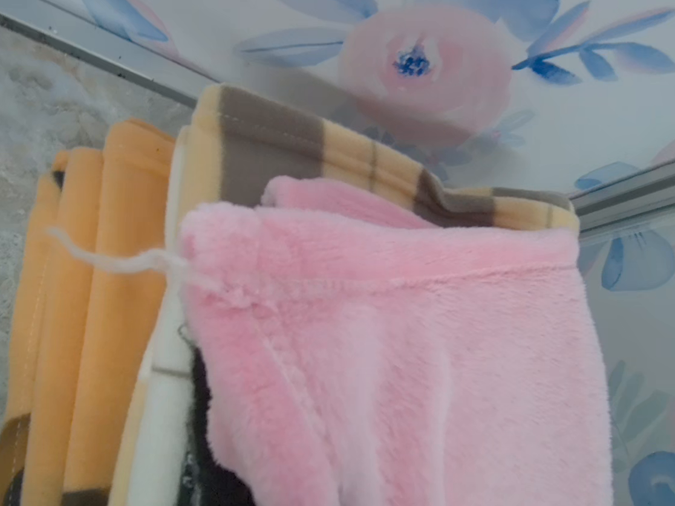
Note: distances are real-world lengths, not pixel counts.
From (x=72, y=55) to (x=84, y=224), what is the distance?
5.40 inches

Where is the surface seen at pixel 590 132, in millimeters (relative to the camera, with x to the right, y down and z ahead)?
(217, -95, 372)

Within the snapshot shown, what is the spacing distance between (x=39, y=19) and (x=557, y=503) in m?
0.413

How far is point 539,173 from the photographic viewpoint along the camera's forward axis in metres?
0.430

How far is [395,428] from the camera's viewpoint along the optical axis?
119 mm

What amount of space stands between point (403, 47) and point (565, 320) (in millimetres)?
210

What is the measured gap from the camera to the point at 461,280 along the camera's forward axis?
0.578 feet

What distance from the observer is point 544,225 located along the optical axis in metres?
0.289

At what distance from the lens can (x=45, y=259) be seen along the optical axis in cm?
22.4

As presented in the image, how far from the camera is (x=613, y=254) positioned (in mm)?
426

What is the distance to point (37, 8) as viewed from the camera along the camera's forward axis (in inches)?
11.44

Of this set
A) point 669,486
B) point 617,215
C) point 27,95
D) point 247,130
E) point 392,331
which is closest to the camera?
point 392,331

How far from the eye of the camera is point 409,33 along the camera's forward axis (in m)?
0.301

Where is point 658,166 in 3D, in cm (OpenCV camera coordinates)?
(29.3, -7.1, 39.4)

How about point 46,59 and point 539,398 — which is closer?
point 539,398

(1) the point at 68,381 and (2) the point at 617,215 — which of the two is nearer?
(1) the point at 68,381

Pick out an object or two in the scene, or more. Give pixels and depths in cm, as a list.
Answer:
- pink blanket (426,372): 14.1 cm

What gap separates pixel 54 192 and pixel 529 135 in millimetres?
372
